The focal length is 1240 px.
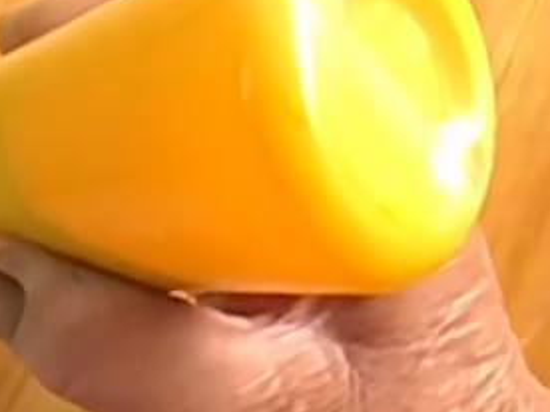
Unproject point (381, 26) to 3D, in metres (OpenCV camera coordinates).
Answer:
(0.015, -0.025, 0.176)

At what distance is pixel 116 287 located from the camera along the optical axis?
19.8cm

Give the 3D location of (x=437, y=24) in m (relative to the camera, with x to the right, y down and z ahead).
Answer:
(0.023, -0.026, 0.185)

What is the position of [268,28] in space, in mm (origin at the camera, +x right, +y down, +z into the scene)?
(-1, -23, 160)

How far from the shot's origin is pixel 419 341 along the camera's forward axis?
0.702 ft

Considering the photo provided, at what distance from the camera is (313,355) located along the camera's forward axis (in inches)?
8.36

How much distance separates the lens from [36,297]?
197 mm

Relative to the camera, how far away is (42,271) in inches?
7.78

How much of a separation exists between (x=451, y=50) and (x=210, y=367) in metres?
0.063

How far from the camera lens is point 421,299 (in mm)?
215

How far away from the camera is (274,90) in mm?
160

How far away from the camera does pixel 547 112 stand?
0.333 meters

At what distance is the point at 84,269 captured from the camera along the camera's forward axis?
0.648 feet
